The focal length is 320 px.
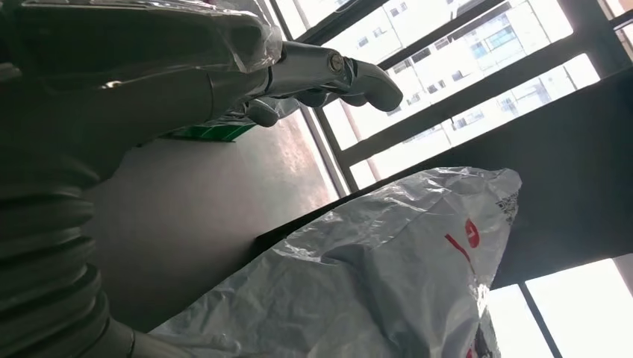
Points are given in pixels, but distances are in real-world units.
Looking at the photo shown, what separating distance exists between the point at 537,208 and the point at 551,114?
0.257ft

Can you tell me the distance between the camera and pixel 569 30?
7.568 feet

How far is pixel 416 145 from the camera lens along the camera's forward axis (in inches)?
112.83

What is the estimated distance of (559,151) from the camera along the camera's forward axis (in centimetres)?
26.0

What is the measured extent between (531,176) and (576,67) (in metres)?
2.828

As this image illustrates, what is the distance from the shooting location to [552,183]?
0.864ft

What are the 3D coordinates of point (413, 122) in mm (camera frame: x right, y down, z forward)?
(830, -466, 2779)

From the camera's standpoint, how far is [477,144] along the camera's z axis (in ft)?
0.931

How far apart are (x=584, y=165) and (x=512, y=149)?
0.053m

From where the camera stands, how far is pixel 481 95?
2.596 m

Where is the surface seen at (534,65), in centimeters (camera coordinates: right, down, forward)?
(164.5, -84.5, 241.6)

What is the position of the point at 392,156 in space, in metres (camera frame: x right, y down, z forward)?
(0.684, -0.179, 2.931)

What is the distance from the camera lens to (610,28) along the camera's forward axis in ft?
7.218

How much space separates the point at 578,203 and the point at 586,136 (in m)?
0.054

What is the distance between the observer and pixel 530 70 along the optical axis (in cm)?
243.4

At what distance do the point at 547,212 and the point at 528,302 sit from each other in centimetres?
269.1

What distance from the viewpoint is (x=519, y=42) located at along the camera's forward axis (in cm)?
251.4

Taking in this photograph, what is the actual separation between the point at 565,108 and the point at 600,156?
0.149ft
